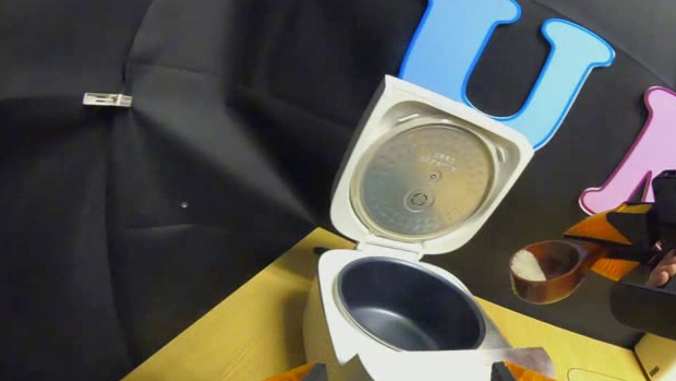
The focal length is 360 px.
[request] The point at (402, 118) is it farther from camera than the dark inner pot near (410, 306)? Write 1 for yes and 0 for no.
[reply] 0
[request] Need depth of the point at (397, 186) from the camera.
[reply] 449 millimetres
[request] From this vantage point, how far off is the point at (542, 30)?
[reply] 431 millimetres
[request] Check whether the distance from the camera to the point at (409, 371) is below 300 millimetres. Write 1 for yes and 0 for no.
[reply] 1
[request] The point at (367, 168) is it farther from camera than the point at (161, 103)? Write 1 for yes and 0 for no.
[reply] 0
